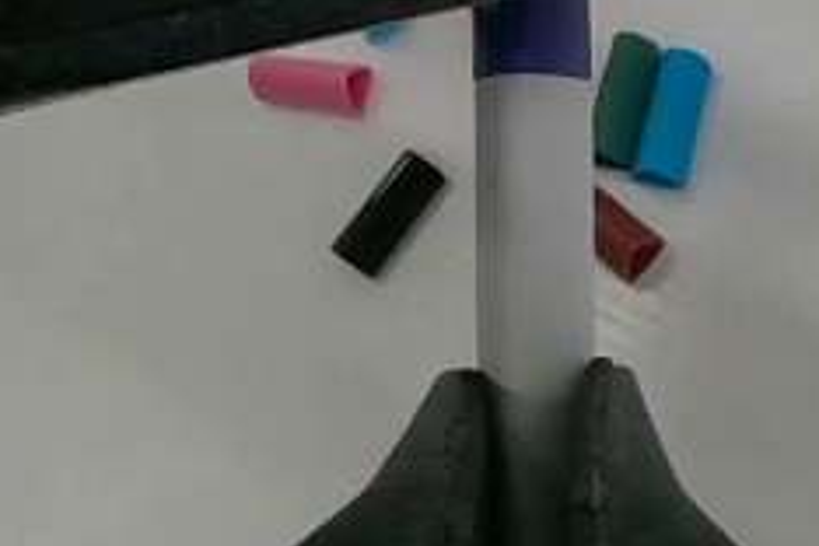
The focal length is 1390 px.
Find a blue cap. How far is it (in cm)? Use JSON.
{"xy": [680, 85], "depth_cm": 30.4}
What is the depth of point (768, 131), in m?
0.303
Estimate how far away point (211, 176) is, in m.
0.346
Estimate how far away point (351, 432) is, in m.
0.312
